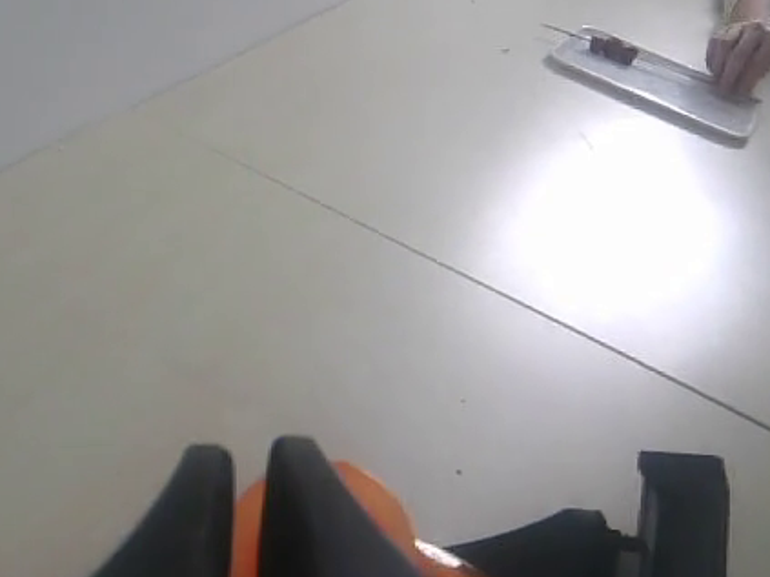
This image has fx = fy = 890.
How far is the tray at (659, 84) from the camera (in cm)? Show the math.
Real span ≈ 19.3 cm
Opposite edges: (561, 43), (754, 123)
Span in the image = √((754 − 561)² + (123 − 43)²) = 209 px
Distance from the camera = focal length × real span / span in the image = 890 × 19.3 / 209 = 82.2 cm
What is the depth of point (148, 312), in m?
0.54
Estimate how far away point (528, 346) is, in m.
0.56
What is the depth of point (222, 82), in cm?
75.3
